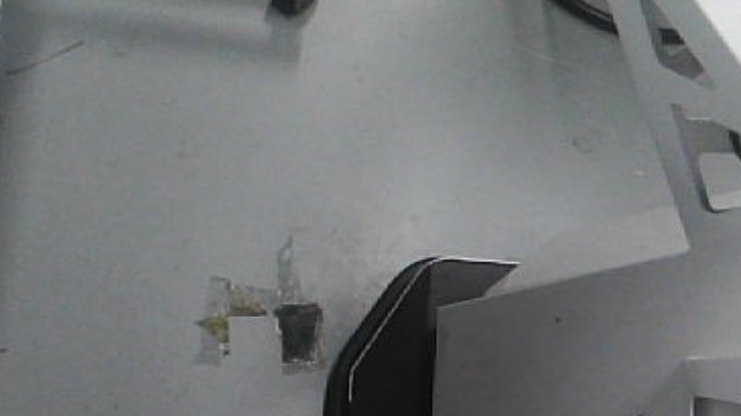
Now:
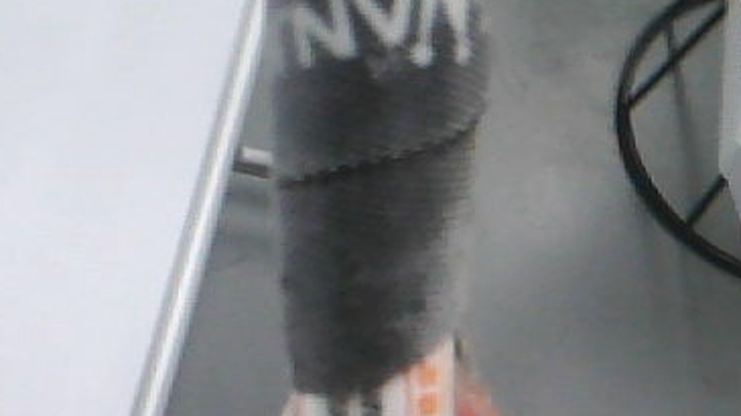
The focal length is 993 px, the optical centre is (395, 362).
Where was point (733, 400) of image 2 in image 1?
[600, 160]
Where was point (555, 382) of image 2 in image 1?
[424, 154]
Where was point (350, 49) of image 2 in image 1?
moved
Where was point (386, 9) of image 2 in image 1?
moved
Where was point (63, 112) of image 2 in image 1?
out of view
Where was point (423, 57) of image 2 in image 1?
moved
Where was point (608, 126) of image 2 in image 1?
out of view
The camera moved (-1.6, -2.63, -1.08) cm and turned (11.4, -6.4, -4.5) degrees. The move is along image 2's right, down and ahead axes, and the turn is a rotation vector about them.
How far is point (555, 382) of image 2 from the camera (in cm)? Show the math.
In image 1: (424, 154)
Lens distortion: small
With the camera's turn undone = (424, 154) rotated by (-11.4, 6.4, 4.5) degrees = (543, 361)
Disparity in y = 361 - 382 = -21 px
Pixels from centre = 361 - 362 = -1 px
Depth = (focal length · move down - pixels from centre · move ahead) / disparity = (993 · (-2.63) - (-1) · (-1.08)) / (-21) = (-2611.59 - 1.08) / (-21) = -2612.67 / (-21) = 124.4 cm
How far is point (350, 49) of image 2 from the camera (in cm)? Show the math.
In image 1: it moved, so can't triangulate
Estimated depth ≈ 7.9 cm
